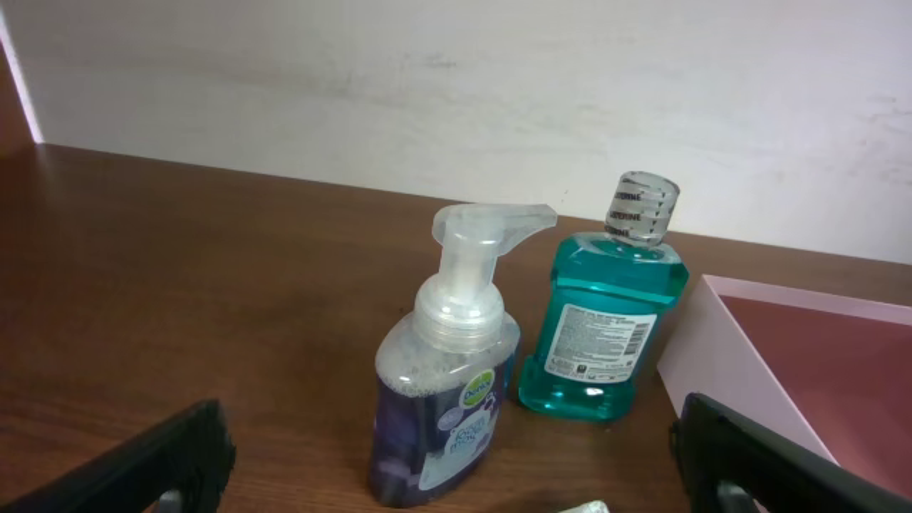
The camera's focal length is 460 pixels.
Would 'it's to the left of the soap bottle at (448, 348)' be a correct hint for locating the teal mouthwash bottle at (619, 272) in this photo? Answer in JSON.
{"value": "no"}
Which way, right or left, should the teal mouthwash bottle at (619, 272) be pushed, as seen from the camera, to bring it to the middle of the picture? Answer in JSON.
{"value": "left"}
